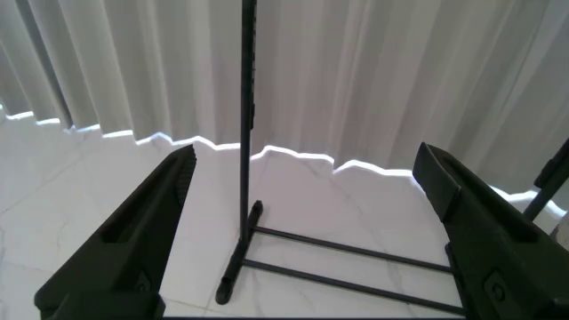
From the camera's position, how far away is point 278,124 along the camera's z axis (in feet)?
4.837

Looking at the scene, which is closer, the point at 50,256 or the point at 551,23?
the point at 50,256

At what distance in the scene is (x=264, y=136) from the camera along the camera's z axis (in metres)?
1.469

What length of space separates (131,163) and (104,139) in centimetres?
26.4

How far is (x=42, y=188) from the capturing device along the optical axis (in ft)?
3.613

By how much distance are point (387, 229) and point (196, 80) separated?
1.091 metres

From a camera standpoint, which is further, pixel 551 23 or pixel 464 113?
pixel 464 113

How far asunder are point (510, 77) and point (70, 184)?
5.783 feet

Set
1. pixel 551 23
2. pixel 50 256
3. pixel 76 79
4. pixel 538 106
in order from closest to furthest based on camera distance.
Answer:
pixel 50 256
pixel 551 23
pixel 538 106
pixel 76 79

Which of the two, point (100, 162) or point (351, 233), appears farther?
point (100, 162)

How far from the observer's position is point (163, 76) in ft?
4.509

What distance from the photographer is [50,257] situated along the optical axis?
0.870 m

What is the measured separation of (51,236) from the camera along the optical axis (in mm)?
931

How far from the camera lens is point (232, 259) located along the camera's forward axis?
88.0 centimetres

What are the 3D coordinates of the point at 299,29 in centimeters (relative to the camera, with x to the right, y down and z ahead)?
(7.0, -54.5, 119.5)

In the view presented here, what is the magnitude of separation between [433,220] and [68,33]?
175.2 centimetres

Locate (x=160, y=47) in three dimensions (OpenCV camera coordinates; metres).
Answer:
(-0.550, -0.515, 1.303)

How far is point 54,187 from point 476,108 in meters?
1.714

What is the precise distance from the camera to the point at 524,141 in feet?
4.183

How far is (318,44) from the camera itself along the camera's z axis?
1215 millimetres

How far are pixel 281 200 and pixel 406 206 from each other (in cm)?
52.5

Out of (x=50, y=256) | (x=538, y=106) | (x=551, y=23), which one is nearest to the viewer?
(x=50, y=256)

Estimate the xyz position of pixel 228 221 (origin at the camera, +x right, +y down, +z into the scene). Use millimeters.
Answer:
(-193, 220, 1055)
